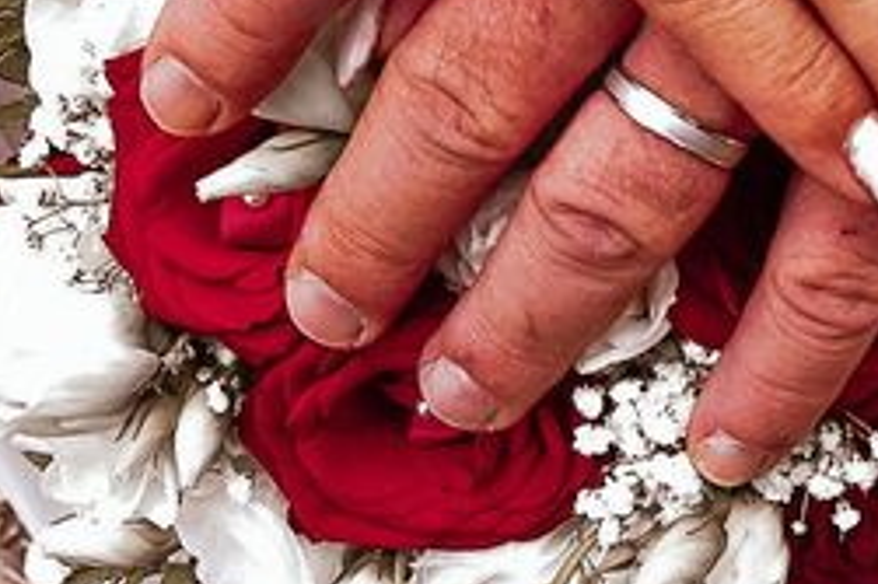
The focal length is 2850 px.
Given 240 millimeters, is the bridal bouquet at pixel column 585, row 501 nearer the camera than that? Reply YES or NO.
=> NO
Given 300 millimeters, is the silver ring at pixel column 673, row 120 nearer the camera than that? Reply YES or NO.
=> NO
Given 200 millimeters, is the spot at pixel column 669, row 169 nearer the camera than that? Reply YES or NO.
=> NO
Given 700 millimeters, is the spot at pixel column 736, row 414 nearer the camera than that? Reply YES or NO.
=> YES
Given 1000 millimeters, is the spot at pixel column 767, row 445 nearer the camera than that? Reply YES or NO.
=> YES
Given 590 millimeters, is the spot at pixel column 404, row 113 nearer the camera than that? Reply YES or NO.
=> YES
